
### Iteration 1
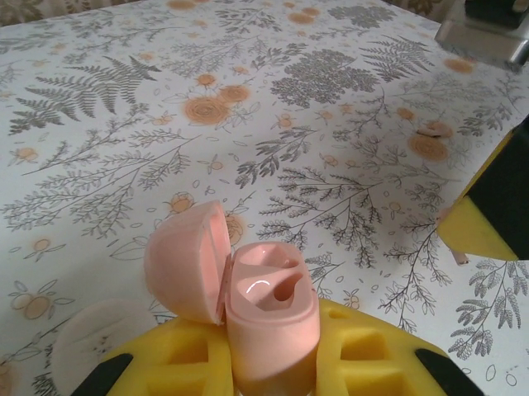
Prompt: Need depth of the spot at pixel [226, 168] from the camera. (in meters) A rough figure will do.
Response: Roughly 0.27 metres


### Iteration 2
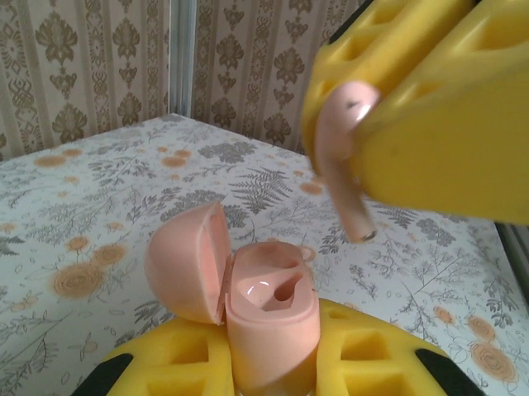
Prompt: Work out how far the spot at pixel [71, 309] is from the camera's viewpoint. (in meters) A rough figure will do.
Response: Roughly 0.28 metres

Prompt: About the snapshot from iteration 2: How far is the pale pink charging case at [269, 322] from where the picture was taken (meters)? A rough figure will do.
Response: Roughly 0.06 metres

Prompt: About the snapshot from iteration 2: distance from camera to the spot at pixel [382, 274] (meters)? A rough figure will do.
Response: Roughly 0.39 metres

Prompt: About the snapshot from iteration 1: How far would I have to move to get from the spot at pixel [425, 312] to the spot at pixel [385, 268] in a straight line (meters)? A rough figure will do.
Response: Roughly 0.04 metres

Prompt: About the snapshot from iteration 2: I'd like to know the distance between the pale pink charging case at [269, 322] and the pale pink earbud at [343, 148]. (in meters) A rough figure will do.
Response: Roughly 0.04 metres

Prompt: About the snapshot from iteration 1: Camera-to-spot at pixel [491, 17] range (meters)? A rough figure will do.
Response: Roughly 0.14 metres

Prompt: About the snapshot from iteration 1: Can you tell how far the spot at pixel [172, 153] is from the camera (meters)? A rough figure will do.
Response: Roughly 0.27 metres

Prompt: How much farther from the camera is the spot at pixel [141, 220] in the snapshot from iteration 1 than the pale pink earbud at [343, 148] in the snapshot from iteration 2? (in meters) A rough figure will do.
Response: 0.16 metres

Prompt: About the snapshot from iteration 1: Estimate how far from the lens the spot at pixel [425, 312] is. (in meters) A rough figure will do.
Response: Roughly 0.20 metres

